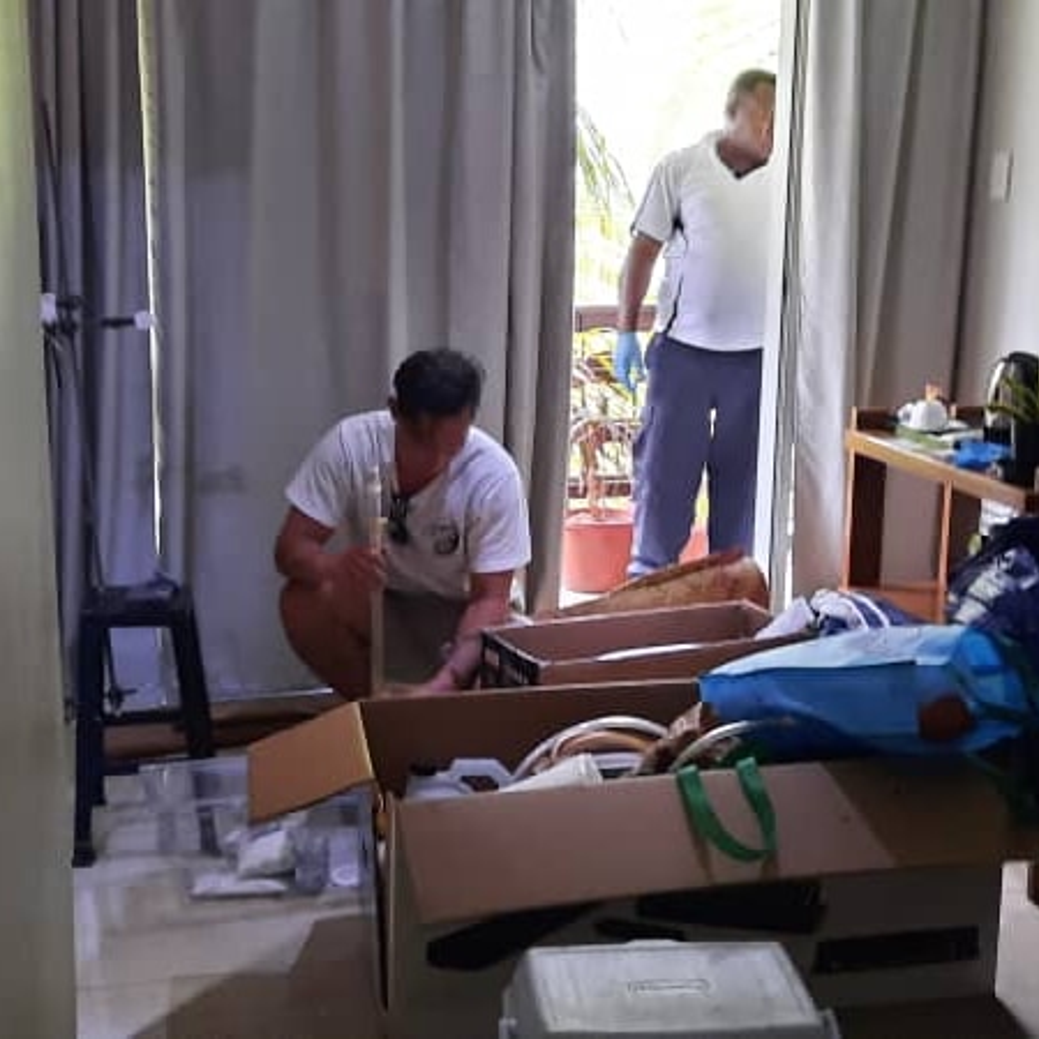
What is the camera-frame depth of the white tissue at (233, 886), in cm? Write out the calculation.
Edges: (190, 886), (287, 882)
True size across the line of sight ≈ 16.8 cm
Apparent size = √((287 − 190)² + (886 − 882)²) = 97 px
Focal length ≈ 1450 px
Distance = focal length × true size ÷ apparent size = 1450 × 16.8 ÷ 97 = 251.1 cm
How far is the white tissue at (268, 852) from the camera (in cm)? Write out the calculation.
Edges: (236, 852), (293, 852)
True size across the line of sight ≈ 10.0 cm
Apparent size = 293 − 236 = 57 px
Distance = focal length × true size ÷ apparent size = 1450 × 10.0 ÷ 57 = 254.4 cm
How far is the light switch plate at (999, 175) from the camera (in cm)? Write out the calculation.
Edges: (1003, 150), (998, 201)
True size across the line of sight ≈ 12.3 cm
Apparent size = √((1003 − 998)² + (201 − 150)²) = 51 px
Distance = focal length × true size ÷ apparent size = 1450 × 12.3 ÷ 51 = 349.7 cm
